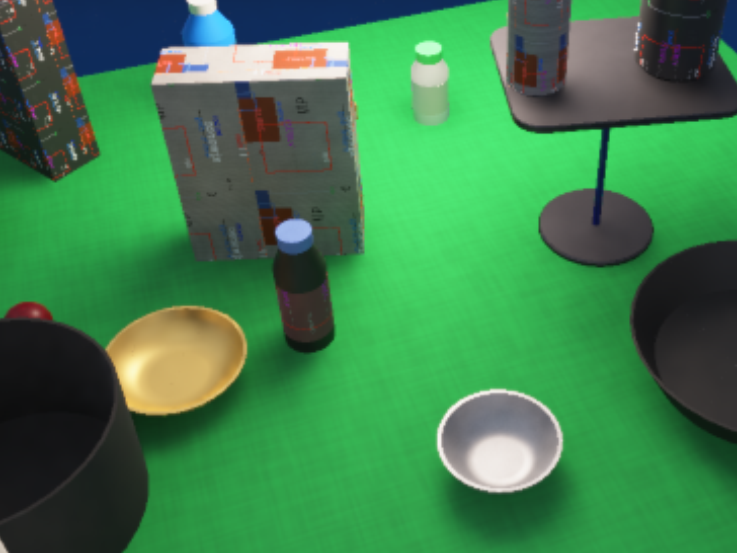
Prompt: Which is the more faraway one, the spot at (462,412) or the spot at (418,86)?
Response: the spot at (418,86)

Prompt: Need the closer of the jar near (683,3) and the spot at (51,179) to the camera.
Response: the jar near (683,3)

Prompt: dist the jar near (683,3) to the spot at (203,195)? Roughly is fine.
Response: about 47 cm

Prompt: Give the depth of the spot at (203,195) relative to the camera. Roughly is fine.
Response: about 97 cm

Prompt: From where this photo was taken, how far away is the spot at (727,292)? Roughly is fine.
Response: about 94 cm

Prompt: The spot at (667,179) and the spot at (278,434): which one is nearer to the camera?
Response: the spot at (278,434)

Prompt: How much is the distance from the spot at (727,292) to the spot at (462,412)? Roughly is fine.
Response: about 30 cm

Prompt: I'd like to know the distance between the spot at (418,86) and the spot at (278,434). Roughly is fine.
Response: about 47 cm

